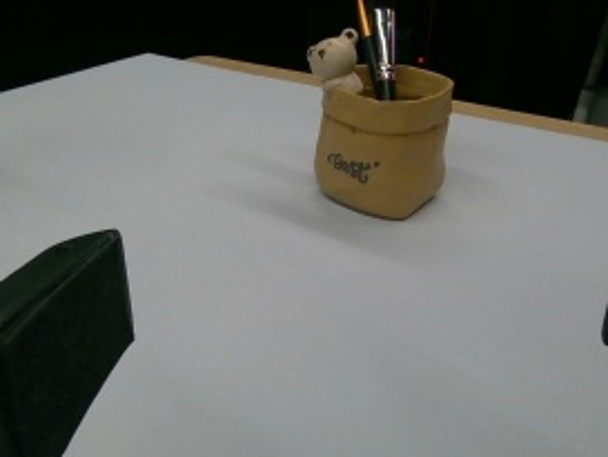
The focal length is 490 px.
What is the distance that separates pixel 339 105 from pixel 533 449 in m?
0.197

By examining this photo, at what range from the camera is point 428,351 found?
21.1 centimetres

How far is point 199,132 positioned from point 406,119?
0.232m

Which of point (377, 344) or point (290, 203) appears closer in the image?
point (377, 344)

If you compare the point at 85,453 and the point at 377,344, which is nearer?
the point at 85,453

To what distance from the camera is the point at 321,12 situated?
1452 mm

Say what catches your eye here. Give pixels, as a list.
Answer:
- slim orange-shafted stick [361,16]

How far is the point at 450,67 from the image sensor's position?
186.5cm

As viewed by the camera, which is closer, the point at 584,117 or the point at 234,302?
the point at 234,302

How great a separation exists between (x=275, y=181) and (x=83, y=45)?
1202 mm

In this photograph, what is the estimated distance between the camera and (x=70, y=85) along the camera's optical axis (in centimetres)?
56.0

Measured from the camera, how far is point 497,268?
0.257m

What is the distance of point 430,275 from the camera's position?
255 mm

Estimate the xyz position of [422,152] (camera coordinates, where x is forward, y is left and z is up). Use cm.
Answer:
(28.0, -6.9, 4.4)

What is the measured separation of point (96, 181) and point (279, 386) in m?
0.240

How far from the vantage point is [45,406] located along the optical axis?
66mm

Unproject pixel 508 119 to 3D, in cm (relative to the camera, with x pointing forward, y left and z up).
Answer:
(49.9, -21.5, 11.5)

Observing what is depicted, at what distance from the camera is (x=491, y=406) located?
0.185 m
